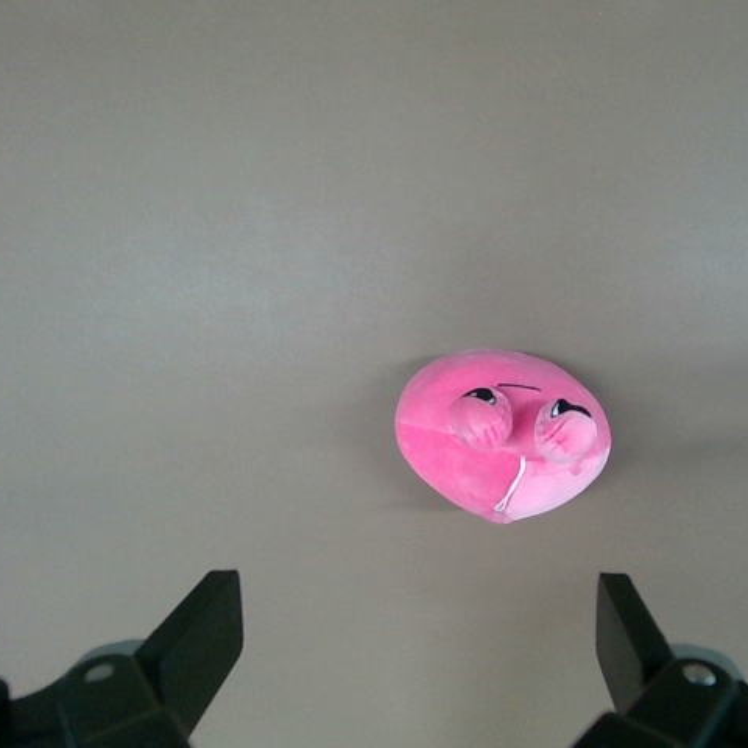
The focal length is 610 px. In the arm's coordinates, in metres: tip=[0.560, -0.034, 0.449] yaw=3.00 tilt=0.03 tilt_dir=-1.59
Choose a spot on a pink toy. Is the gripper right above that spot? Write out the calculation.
Pink toy: pixel (502, 433)
Spot straight below the gripper: (446, 434)
Error right in the image ~ 0.041 m
Error up in the image ~ 0.009 m
Image right, in the arm's axes = (cos(yaw), sin(yaw)) = (cos(3.00), sin(3.00)) = (-0.990, 0.141)
Image up, in the arm's axes = (-sin(yaw), cos(yaw)) = (-0.141, -0.990)
Move = error right * image right + error up * image up = 0.041 * (-0.990, 0.141) + 0.009 * (-0.141, -0.990) = (-0.042, -0.003) m
Goal = tip + move = (0.560, -0.034) + (-0.042, -0.003) = (0.518, -0.037) m
Length of the move = sqrt((-0.042)**2 + (-0.003)**2) = 0.042 m
Lined up (within 0.02 m)? 0.042 >= 0.02, so no
